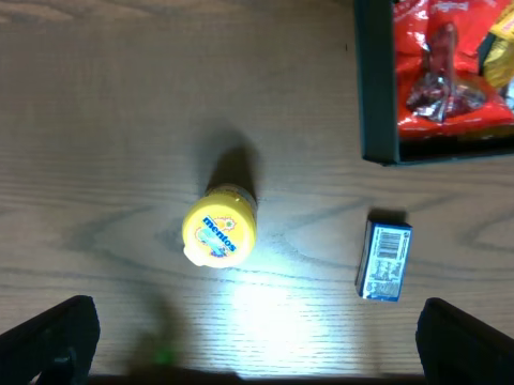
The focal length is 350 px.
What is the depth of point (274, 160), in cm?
34.1
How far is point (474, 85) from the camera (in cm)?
28.2
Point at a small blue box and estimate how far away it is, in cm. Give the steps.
Pixel: (388, 236)
Opposite edges: (376, 299), (390, 224)
Size in pixels = sqrt((390 - 376)^2 + (299 - 224)^2) = 76 px
True size ≈ 7.6 cm
Depth = focal length * true size / size in pixels = 350 * 7.6 / 76 = 35.0 cm
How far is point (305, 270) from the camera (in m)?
0.36
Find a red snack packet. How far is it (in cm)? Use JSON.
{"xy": [452, 105], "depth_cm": 28.0}
